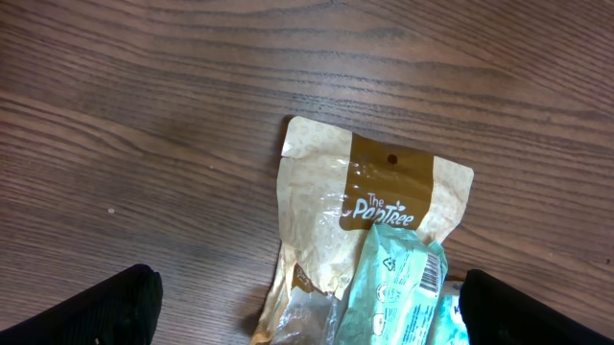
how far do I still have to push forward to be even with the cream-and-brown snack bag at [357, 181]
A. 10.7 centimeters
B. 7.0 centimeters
A
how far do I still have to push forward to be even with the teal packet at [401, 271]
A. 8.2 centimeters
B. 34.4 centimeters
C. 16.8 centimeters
A
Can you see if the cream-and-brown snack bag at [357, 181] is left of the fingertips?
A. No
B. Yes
A
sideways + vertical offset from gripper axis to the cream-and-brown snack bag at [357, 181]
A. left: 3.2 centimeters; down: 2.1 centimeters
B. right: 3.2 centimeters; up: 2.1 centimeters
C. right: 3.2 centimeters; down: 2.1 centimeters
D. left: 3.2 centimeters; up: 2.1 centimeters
C
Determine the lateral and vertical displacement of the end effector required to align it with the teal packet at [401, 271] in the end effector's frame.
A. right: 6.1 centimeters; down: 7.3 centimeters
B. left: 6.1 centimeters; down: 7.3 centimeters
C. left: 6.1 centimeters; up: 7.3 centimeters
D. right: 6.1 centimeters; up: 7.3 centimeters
A
